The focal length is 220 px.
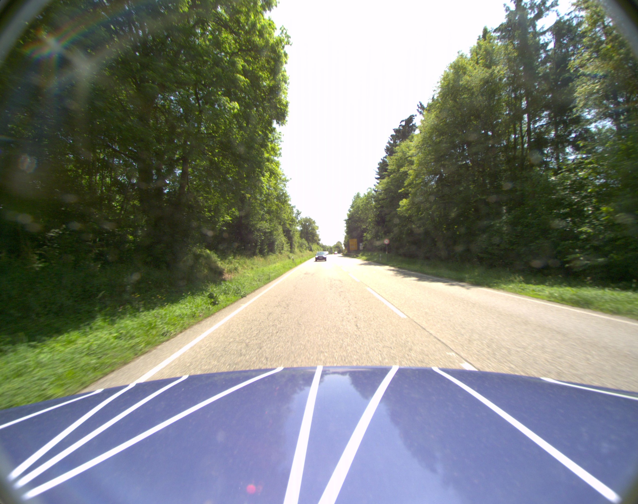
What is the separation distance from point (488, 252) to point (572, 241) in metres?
3.39

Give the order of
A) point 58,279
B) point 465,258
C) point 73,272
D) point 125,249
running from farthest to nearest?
point 465,258, point 125,249, point 73,272, point 58,279

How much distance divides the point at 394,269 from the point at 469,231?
6262 mm

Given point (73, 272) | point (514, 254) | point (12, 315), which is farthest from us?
point (514, 254)

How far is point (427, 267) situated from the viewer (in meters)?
19.3

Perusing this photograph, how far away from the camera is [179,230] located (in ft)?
34.9

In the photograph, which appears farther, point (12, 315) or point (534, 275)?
point (534, 275)

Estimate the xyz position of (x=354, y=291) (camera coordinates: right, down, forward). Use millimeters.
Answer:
(1360, 1490, 9010)

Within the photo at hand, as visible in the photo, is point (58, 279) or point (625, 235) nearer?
point (58, 279)

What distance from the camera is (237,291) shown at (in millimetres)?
8858

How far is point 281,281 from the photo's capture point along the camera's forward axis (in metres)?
12.7

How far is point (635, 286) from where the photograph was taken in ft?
26.6

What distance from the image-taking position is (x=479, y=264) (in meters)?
16.1

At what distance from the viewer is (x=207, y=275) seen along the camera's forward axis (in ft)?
39.9

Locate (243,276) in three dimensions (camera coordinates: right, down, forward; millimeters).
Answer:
(-5158, 1474, 15098)

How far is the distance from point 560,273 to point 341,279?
10143 millimetres

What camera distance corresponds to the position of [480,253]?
610 inches

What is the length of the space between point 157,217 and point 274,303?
23.6 feet

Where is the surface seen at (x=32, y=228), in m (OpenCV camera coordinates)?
(-7.65, -0.68, 5.95)

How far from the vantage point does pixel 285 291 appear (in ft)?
32.0

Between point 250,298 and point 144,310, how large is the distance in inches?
123

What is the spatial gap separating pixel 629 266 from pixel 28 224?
1777 centimetres

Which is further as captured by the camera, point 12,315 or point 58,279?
point 58,279
